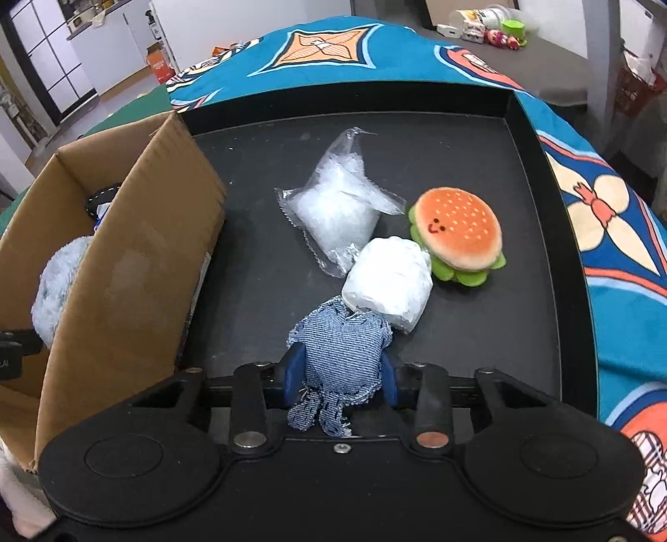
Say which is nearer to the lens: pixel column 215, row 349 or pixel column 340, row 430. Pixel column 340, row 430
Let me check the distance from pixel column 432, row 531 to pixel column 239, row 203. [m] 0.235 m
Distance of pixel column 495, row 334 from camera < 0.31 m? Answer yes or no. Yes
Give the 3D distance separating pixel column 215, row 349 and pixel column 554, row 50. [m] 0.845 m
